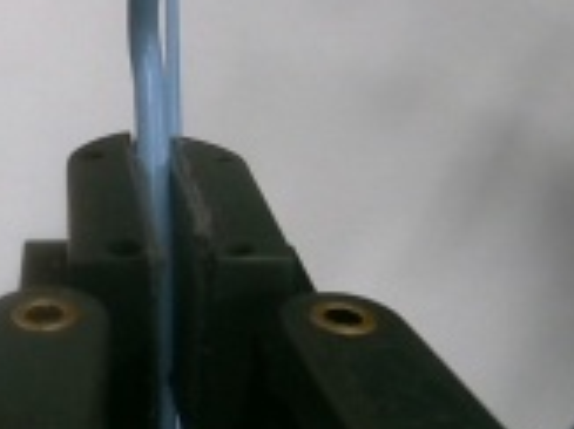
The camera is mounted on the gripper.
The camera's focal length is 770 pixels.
The point at (8, 360) has a depth from the camera of 6.8 cm.
Seen from the camera, the point at (463, 170) lies at a depth of 47.3 cm.
Of the pair the point at (343, 406) and the point at (445, 86), the one farther out is the point at (445, 86).
